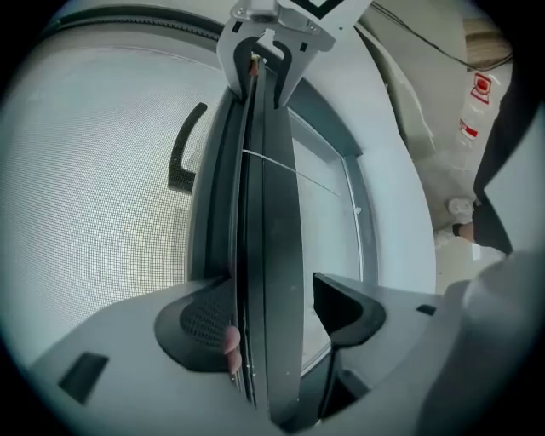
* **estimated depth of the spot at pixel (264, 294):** 10.1 cm
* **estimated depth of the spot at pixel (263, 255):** 12.2 cm
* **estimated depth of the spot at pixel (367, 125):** 45.9 cm
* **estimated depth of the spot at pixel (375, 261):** 50.6 cm
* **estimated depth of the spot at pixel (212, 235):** 8.8 cm
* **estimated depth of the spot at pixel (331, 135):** 53.2 cm
